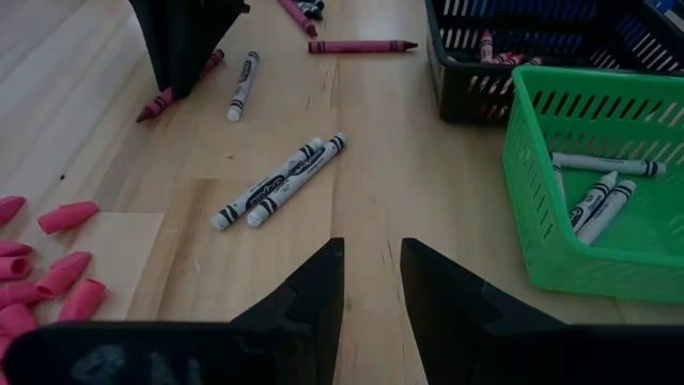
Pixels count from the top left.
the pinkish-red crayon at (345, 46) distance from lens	28.7 cm
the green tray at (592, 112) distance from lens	19.2 cm
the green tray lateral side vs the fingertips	right
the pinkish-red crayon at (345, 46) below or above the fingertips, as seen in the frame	above
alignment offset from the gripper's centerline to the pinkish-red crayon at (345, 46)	1.0 cm left, 7.4 cm up
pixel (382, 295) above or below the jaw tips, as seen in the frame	below
